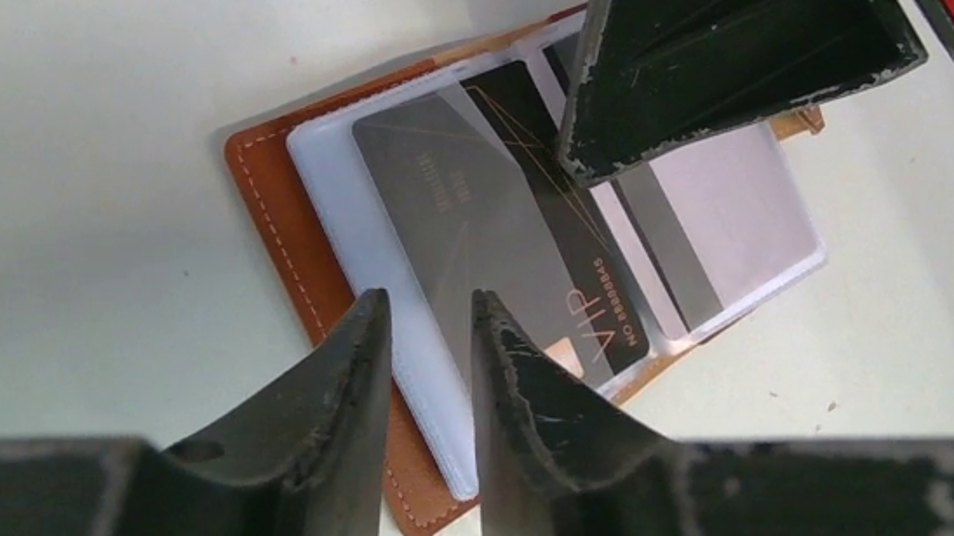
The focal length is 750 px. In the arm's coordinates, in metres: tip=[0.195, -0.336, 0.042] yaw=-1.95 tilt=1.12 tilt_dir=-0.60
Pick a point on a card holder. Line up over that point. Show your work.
Card holder: pixel (425, 505)
Spot straight below the gripper: (371, 319)
Error right in the picture ≈ 0.012 m
Error up in the picture ≈ -0.043 m
Picture right, in the arm's axes = (cos(yaw), sin(yaw)) = (cos(-1.95), sin(-1.95)) = (-0.370, -0.929)
Picture up, in the arm's axes = (-sin(yaw), cos(yaw)) = (0.929, -0.370)
Move = error right × picture right + error up × picture up = 0.012 × (-0.370, -0.929) + (-0.043) × (0.929, -0.370) = (-0.044, 0.005) m
New position = tip + move = (0.195, -0.336) + (-0.044, 0.005) = (0.151, -0.331) m
Distance to move = √((-0.044)² + 0.005²) = 0.044 m
Lined up before the move (within 0.02 m)? 0.044 ≥ 0.02, so no
